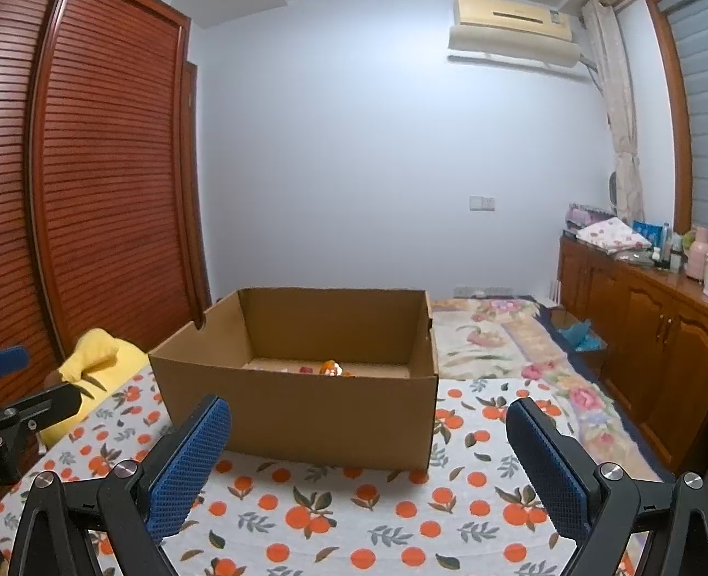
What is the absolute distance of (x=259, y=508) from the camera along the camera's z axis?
261 millimetres

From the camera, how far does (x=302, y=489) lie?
28.8 cm

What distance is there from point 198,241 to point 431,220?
5.200 feet

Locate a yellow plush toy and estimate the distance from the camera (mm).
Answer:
(98, 360), 596 mm

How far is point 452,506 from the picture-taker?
256 mm

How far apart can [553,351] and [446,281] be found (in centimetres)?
119.7

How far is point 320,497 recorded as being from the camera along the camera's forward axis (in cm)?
27.8

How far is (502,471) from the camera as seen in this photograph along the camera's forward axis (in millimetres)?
286

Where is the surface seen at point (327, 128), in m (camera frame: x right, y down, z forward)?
(-0.176, -1.015, 1.983)

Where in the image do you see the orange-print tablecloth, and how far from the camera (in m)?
(366, 535), 0.234 m

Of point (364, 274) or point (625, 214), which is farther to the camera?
point (364, 274)

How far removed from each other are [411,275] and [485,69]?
1.485m

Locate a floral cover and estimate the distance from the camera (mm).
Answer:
(492,338), 1151 mm

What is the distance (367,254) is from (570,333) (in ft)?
4.411

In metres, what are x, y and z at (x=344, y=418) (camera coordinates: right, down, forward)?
(-0.009, 0.118, 0.291)

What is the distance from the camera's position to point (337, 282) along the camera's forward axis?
2.285 m

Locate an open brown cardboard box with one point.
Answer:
[317, 409]

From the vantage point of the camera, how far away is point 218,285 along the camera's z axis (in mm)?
2416

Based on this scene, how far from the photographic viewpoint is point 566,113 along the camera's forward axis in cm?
170.0

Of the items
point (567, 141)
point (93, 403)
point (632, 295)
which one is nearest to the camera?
point (93, 403)

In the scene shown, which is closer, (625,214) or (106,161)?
(106,161)
